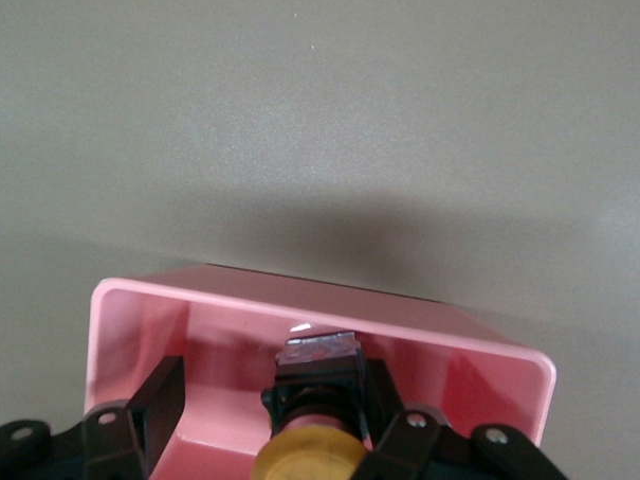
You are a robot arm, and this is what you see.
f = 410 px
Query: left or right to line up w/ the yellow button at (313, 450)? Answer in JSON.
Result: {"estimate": "right"}
